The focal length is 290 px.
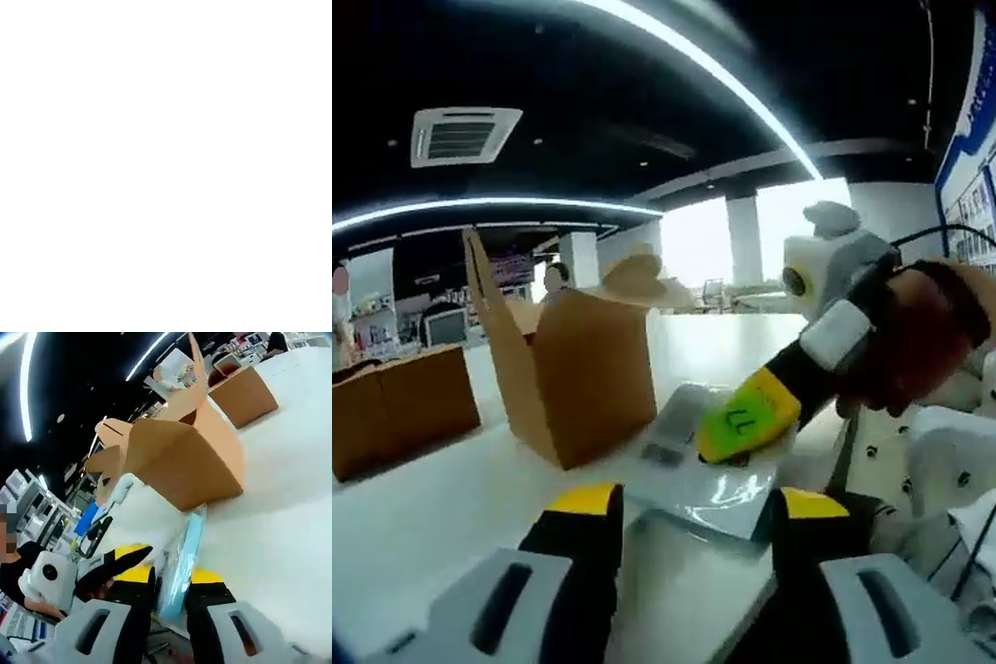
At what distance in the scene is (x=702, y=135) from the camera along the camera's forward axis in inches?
114.22

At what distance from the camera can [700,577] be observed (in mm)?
81

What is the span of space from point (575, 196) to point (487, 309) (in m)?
4.612

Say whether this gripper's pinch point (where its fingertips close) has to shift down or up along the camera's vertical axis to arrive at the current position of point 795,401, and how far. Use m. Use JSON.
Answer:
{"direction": "up", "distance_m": 0.031}

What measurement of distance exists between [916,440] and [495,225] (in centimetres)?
554.5

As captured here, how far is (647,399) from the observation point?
227mm

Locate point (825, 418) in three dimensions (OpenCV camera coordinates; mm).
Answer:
(122, 64, 190)

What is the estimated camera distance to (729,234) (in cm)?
467.4

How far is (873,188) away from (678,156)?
2.876m

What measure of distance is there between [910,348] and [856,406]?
0.047 meters

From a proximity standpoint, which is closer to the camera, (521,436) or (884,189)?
(521,436)

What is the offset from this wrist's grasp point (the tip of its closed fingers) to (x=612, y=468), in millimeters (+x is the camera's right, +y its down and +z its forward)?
(-41, 24, 47)

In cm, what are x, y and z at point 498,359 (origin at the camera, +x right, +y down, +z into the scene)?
(-12.6, 1.8, 19.5)

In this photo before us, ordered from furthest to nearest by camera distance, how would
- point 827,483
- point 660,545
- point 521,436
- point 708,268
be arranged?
point 708,268, point 521,436, point 827,483, point 660,545

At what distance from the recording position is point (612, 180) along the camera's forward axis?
3858 mm

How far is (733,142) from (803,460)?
155.92 inches

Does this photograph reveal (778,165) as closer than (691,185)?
Yes

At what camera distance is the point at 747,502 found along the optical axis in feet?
0.335

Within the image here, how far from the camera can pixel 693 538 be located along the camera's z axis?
103 millimetres

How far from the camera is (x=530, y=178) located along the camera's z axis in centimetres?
310.2

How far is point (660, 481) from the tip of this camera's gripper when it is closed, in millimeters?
18

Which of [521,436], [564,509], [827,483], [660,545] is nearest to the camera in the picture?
[564,509]

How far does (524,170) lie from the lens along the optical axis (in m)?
2.870

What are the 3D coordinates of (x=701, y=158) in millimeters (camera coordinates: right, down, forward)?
(474, -2431, 3534)

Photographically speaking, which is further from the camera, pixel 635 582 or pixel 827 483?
pixel 827 483

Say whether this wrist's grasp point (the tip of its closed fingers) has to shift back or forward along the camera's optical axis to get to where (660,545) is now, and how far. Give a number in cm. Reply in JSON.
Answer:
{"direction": "back", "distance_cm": 1.9}

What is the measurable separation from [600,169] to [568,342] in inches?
157.85
